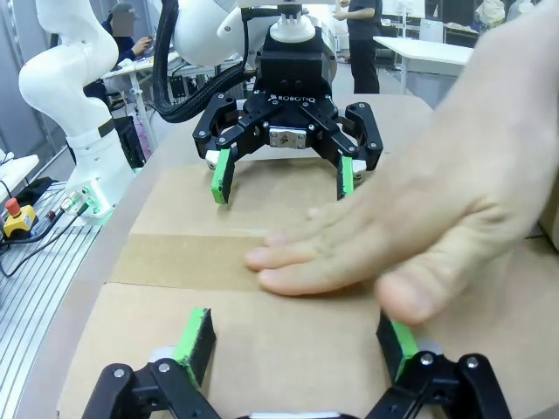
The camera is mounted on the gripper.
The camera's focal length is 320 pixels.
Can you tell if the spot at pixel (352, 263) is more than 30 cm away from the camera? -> No.
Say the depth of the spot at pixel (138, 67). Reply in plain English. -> In camera coordinates, the spot at pixel (138, 67) has a depth of 168.1 cm.
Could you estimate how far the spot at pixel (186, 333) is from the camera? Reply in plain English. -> The estimated depth of the spot at pixel (186, 333) from the camera is 11.8 cm.
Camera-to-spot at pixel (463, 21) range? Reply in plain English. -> Measured from the camera, the spot at pixel (463, 21) is 433.8 cm away.
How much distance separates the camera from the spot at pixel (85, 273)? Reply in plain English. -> The photo places the spot at pixel (85, 273) at a depth of 33.8 cm.
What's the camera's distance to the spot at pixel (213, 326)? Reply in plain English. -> From the viewpoint of this photo, the spot at pixel (213, 326) is 16.2 cm away.
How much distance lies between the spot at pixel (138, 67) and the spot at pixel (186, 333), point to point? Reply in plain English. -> The spot at pixel (186, 333) lies at a distance from the spot at pixel (138, 67) of about 203.5 cm.
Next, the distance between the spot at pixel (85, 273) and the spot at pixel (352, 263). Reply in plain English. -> The real-world distance between the spot at pixel (85, 273) and the spot at pixel (352, 263) is approximately 33.9 cm.
